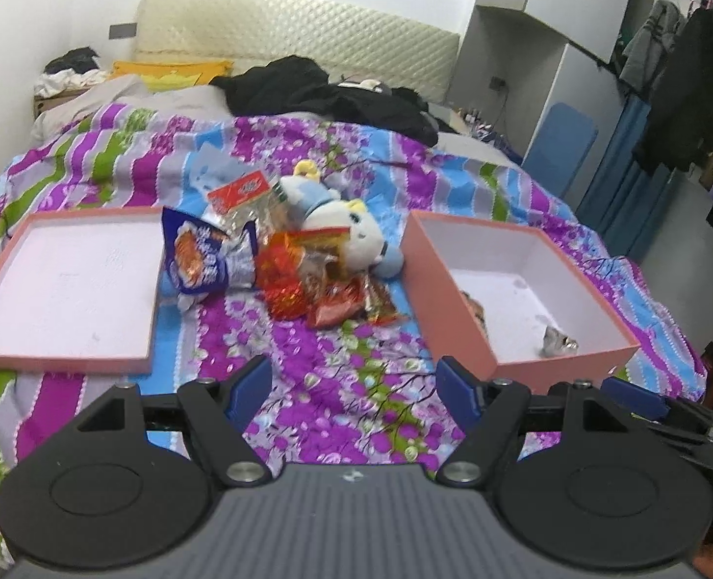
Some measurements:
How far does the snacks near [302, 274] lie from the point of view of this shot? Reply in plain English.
The camera is 525 millimetres from the snacks near [302, 274].

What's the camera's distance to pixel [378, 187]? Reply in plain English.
Close to 823 millimetres.

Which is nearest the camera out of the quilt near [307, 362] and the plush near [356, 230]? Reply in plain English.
The quilt is nearer the lens.

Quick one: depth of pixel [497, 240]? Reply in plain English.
688 millimetres, roughly.

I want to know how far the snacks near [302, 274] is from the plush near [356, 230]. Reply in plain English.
That's roughly 110 millimetres.

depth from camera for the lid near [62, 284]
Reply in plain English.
I'd estimate 432 millimetres.

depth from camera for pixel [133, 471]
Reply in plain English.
Estimated at 53 millimetres.

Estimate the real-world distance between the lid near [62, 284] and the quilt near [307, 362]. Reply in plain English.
Looks like 405 millimetres.

